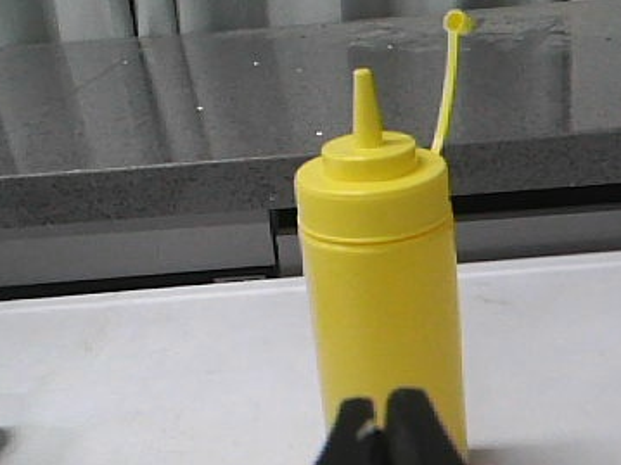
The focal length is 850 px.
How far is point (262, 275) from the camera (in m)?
0.649
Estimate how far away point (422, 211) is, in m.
0.316
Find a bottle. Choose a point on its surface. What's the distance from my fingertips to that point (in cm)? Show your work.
Where the fingertips would meet: at (403, 459), depth ≈ 11.7 cm
Bottle: at (374, 194), depth ≈ 31.0 cm
Forward = object depth - fingertip depth = 31.0 - 11.7 = 19.3 cm
Right of the fingertips ≈ -0.6 cm
Down from the fingertips ≈ -4.3 cm
Distance = sqrt(forward^2 + right^2 + down^2) = sqrt(19.3^2 + (-0.6)^2 + (-4.3)^2) = 19.8 cm
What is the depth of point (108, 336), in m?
0.577
